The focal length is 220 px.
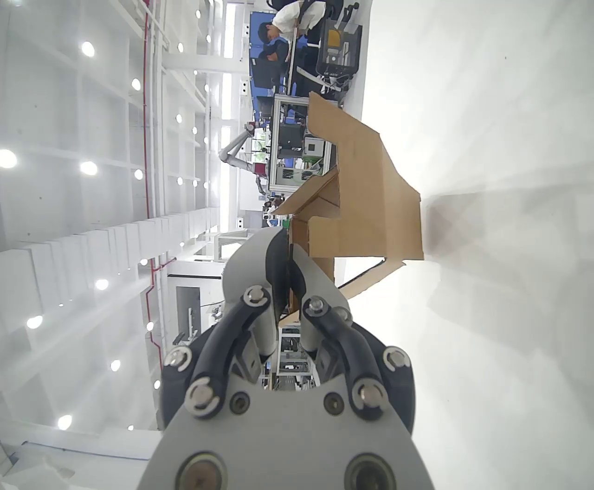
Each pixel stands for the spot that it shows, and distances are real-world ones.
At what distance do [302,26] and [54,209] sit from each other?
558.6 cm

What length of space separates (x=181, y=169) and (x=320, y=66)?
561.2 cm

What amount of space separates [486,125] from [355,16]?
3.43m

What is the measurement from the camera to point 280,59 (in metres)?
2.67

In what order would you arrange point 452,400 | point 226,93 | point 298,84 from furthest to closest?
point 226,93, point 298,84, point 452,400

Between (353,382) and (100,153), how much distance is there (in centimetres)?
702.3

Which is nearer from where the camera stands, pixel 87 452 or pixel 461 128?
pixel 461 128

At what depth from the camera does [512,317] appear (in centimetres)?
16.0

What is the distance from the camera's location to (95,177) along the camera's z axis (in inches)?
193.11

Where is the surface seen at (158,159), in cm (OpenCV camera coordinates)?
(-348.9, -235.0, 577.0)

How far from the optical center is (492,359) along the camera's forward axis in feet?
0.57

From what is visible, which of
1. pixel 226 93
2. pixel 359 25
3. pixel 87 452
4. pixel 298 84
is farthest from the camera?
pixel 226 93

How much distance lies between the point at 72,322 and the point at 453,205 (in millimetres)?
5841

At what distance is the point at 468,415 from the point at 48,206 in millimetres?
6458

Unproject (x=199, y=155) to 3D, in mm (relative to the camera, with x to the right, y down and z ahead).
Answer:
(-2956, -3044, 7167)

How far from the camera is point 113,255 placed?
439.1cm

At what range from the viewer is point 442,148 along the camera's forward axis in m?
0.25

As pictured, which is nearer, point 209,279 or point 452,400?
point 452,400

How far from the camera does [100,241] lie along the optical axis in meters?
4.12

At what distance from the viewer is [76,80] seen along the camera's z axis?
408.4 centimetres

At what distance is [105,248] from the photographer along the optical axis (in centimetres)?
422.2

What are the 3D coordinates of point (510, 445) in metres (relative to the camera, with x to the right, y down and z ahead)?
(0.167, 0.149, 0.143)
